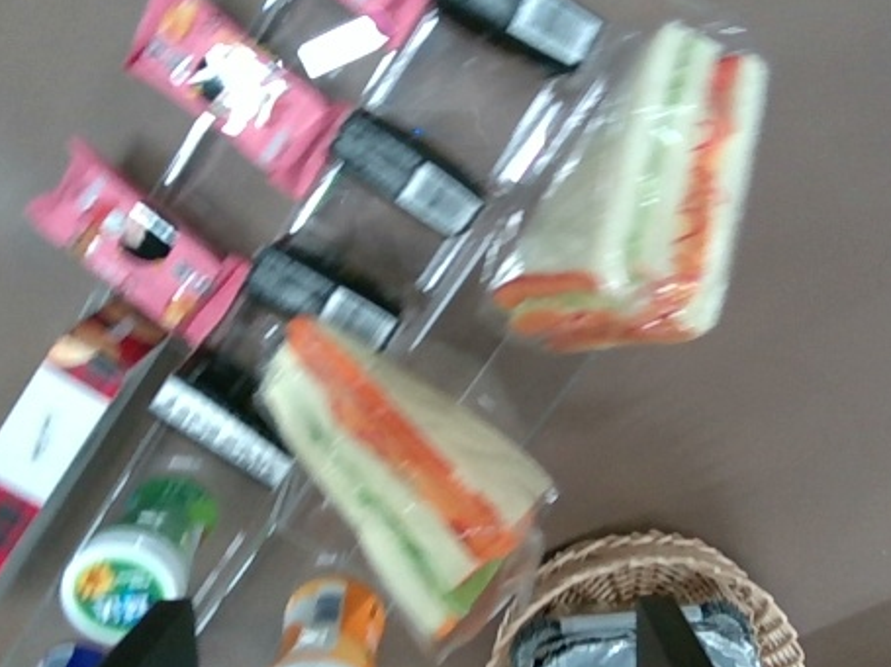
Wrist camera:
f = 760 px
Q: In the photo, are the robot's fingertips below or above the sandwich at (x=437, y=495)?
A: below
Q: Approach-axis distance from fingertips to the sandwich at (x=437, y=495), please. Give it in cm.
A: 13.2
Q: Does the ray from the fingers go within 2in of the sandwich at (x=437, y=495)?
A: yes
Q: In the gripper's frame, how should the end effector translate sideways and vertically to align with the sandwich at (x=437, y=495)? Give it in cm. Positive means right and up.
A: (-0.4, -2.1)
